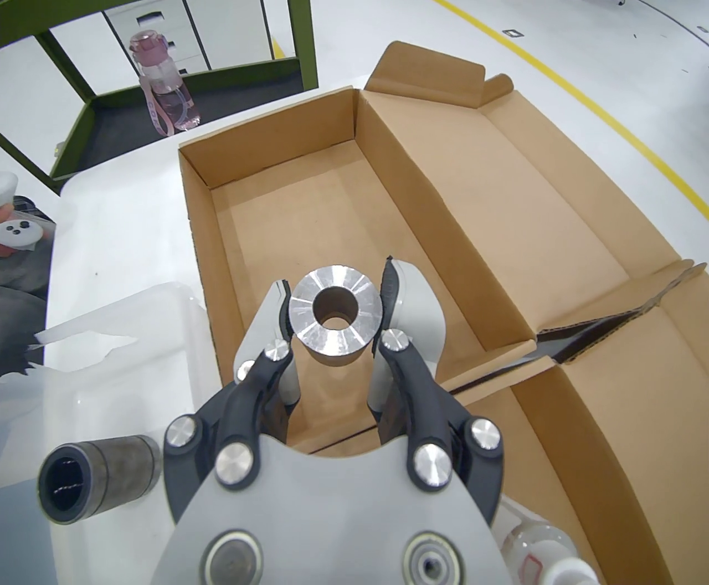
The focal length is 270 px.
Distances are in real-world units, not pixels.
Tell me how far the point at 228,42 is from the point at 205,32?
0.116 meters

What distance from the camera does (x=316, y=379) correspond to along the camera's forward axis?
0.778 ft

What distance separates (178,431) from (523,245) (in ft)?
0.847

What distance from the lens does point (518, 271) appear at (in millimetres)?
200

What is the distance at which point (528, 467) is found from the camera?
19.8 cm

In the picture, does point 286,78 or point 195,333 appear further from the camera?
point 286,78

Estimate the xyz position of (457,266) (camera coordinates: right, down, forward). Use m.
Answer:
(0.100, -0.012, 0.234)

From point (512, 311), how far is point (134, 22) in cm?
200.7

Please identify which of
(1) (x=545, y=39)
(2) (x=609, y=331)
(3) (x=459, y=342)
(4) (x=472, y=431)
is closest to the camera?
(4) (x=472, y=431)

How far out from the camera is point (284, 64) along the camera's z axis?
715mm

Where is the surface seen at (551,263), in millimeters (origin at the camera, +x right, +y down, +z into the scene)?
(176, -14, 216)

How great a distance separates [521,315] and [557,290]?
4.9 cm

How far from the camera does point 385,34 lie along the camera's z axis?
1.607 meters

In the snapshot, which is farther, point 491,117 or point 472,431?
point 491,117

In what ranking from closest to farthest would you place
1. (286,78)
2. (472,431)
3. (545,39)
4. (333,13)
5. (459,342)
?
(472,431), (459,342), (286,78), (545,39), (333,13)

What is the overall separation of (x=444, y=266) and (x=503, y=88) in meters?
0.314

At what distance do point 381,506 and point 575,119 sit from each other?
5.944 feet

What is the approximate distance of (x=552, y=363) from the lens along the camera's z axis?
0.165 metres

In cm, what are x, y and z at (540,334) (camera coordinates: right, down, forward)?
(13.2, 3.6, 17.3)

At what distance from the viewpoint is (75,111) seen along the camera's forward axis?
58.91 inches

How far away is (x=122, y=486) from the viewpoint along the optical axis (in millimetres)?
175

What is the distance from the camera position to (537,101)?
1.257 meters

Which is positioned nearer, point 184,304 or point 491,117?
point 184,304
